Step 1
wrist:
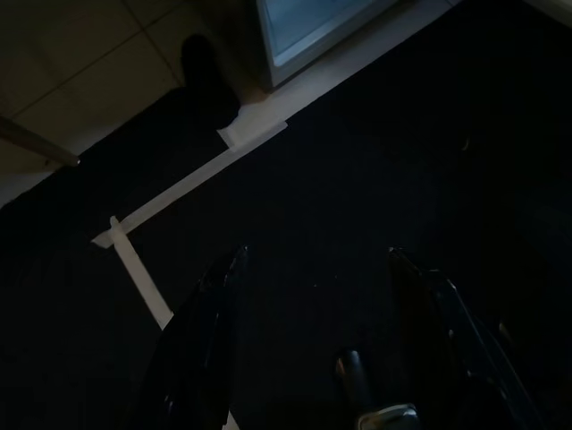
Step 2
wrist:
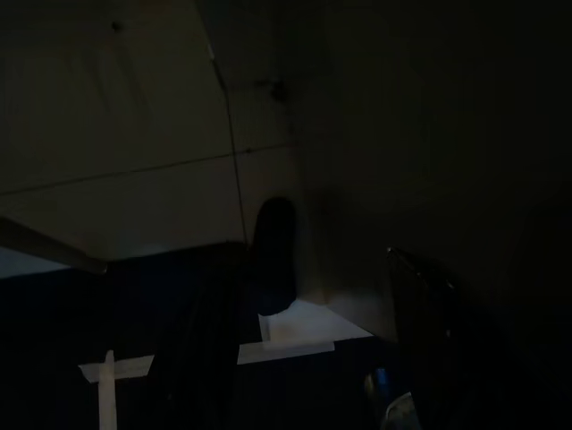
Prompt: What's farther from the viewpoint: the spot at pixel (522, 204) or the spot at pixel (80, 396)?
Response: The spot at pixel (80, 396).

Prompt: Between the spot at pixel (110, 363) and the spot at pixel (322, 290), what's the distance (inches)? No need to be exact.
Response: Close to 16 inches.

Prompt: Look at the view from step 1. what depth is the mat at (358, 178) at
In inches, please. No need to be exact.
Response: Depth: 29 inches.

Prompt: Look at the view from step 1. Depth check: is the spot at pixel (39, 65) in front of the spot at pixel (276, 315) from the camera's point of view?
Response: No

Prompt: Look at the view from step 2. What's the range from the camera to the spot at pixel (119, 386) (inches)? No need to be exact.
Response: Roughly 26 inches from the viewpoint.

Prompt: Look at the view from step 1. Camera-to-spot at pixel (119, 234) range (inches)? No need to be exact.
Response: Around 29 inches.

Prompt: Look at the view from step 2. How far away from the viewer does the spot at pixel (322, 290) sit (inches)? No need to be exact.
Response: Looks like 26 inches.

